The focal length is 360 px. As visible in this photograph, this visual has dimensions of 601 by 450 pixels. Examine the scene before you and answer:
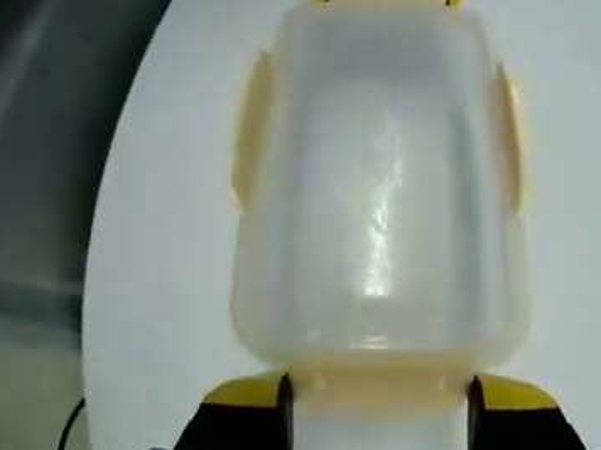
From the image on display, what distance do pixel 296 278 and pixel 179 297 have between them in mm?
79

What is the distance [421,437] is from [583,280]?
134 mm

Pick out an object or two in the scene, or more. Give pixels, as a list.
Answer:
- clear plastic container (375,198)
- grey mesh chair (7,147)

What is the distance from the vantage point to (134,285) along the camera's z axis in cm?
21.6

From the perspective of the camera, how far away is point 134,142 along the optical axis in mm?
247

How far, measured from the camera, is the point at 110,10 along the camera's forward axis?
0.872ft

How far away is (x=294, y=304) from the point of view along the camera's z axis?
0.18 meters

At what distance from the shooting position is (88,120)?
0.27 meters

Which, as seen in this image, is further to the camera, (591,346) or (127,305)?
(127,305)

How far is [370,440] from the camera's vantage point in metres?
0.17

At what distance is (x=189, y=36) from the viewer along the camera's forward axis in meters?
0.27

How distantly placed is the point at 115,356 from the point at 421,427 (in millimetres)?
195

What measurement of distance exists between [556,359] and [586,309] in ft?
0.12

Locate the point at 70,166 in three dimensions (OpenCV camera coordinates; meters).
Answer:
(-0.203, -0.048, 0.260)

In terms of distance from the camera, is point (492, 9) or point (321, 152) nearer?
point (321, 152)

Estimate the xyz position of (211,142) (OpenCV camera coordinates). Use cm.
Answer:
(-6.1, -5.4, 23.1)

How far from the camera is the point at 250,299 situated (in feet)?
0.64
